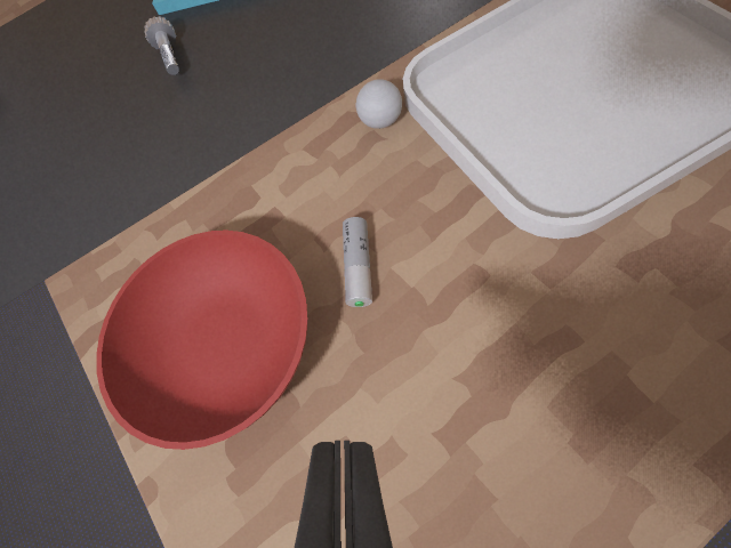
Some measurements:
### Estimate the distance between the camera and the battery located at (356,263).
~235 mm

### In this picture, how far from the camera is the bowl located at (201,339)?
~240 mm

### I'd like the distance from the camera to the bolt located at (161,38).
~343 mm

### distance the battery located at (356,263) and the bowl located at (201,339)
~98 mm

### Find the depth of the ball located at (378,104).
~266 mm

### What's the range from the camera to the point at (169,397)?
~223 mm

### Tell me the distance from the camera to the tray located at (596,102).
~269 mm

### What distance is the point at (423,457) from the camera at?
~204 mm

